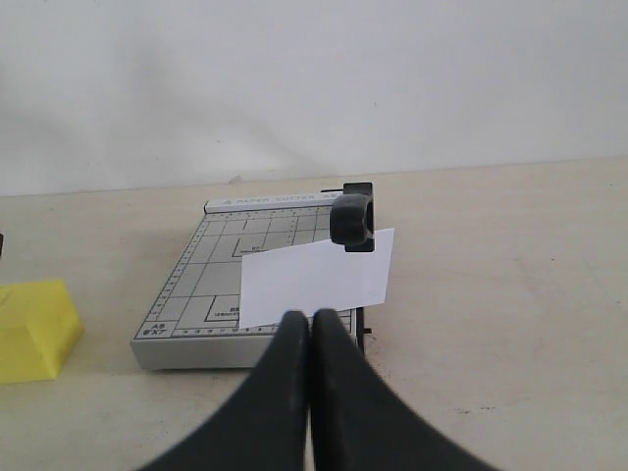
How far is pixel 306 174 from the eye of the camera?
70.6 cm

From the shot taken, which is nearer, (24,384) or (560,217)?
(24,384)

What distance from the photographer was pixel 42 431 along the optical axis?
14.40 inches

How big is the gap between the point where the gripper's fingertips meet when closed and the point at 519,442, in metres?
0.258

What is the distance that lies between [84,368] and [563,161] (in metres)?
0.614

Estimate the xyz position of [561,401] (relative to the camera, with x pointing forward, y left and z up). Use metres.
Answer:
(0.333, -0.170, -0.127)

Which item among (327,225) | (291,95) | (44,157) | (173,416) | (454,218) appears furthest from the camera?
(44,157)

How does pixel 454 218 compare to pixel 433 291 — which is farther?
pixel 454 218

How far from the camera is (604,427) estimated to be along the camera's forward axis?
1.022 feet

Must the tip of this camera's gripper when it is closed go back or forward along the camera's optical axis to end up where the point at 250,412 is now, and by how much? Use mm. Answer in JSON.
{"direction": "back", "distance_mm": 47}

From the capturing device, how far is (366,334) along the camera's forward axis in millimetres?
411

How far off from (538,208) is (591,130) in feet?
0.512

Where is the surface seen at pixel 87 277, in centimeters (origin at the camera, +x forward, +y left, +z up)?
(54.7, 25.2, -6.9)

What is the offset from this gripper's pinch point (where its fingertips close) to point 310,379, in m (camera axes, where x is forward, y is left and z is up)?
(-0.022, 0.000, -0.001)

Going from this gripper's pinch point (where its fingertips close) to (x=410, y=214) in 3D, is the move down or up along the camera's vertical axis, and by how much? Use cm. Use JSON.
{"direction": "up", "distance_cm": 3.3}

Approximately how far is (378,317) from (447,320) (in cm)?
5.9

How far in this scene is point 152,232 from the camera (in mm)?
625

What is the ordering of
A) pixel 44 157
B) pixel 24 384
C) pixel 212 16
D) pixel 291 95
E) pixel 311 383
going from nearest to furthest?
pixel 311 383
pixel 24 384
pixel 212 16
pixel 291 95
pixel 44 157

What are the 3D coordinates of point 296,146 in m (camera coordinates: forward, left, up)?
(0.685, 0.022, 0.098)

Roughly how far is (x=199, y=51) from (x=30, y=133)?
0.302 metres

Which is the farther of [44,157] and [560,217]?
[44,157]

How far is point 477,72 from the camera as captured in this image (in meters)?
0.603

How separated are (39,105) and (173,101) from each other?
0.655ft

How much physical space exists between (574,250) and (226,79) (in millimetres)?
461

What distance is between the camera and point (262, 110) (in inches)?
26.06

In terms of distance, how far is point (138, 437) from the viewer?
1.150ft

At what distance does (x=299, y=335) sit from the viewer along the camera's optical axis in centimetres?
10.1
